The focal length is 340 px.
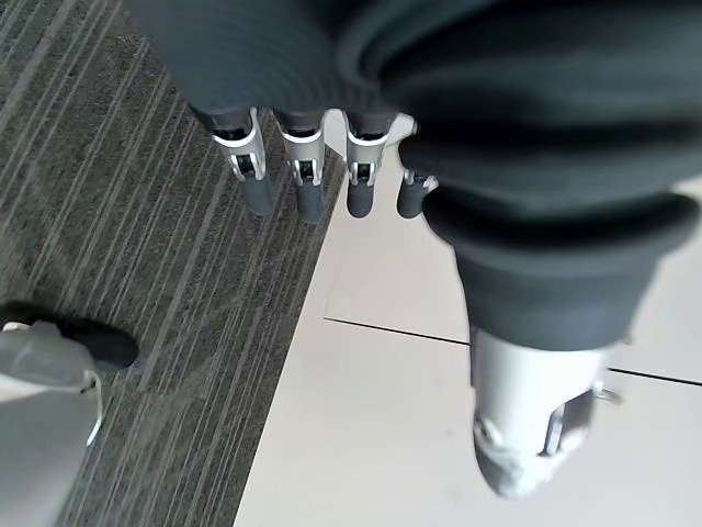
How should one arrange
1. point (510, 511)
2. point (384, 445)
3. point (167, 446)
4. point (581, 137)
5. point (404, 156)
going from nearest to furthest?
point (581, 137)
point (404, 156)
point (510, 511)
point (384, 445)
point (167, 446)

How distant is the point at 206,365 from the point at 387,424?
37.4 centimetres

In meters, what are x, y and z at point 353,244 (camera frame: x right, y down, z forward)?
(-0.008, -0.084, 0.744)

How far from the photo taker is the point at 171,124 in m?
0.606

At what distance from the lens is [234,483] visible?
70.1 cm

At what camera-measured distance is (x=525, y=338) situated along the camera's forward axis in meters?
0.054

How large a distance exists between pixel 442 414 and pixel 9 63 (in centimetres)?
77.3

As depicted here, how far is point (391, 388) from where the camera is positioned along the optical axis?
1.730 ft

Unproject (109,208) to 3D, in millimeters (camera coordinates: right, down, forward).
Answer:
(-403, -121, 556)

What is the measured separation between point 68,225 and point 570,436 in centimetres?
67.8

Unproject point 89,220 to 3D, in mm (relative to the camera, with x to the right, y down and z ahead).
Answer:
(-424, -99, 541)

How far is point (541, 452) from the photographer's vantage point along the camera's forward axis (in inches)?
2.57

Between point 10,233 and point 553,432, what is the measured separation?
683mm

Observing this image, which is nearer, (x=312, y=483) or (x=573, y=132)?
(x=573, y=132)

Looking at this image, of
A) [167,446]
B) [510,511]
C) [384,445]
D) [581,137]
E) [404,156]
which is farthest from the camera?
[167,446]

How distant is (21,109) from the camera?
481 mm

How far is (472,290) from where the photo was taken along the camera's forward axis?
0.060 metres

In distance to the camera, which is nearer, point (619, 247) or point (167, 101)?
point (619, 247)

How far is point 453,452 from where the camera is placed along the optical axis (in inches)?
16.55

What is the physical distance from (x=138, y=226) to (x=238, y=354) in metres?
0.298

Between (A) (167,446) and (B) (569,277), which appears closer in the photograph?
(B) (569,277)

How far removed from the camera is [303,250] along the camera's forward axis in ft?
2.579

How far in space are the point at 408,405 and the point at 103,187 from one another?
58.8cm
